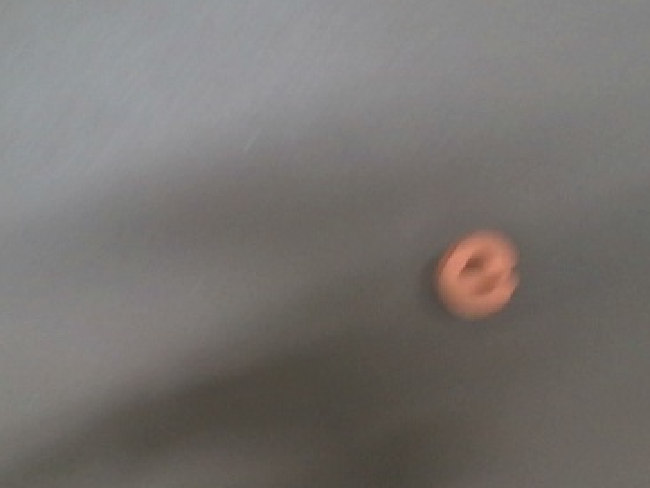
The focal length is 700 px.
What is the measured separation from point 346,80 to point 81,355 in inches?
5.15

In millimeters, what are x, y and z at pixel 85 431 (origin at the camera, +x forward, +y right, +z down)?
(241, -86, 67)

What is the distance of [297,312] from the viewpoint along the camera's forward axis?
0.246m

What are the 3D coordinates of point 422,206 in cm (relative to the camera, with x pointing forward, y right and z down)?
(24.6, 3.4, -1.3)

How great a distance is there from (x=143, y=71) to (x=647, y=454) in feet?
0.774

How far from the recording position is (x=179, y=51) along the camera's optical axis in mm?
227

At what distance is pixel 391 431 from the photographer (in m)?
0.258

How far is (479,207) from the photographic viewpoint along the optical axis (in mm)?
249

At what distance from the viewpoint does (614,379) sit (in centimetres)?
26.7

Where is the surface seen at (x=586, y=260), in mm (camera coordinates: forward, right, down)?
(258, 95, 6)

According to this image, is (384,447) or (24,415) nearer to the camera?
(24,415)

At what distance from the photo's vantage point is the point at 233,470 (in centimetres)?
25.1

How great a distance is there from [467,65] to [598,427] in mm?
145

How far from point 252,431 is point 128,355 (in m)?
0.053

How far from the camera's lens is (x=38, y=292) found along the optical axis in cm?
23.2

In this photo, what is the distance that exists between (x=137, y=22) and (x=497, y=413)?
0.188m

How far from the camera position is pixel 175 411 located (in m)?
0.245

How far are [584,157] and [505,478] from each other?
0.123 m

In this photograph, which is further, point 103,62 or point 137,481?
point 137,481

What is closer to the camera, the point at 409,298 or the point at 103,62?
the point at 103,62

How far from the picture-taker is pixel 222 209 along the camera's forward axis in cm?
23.7
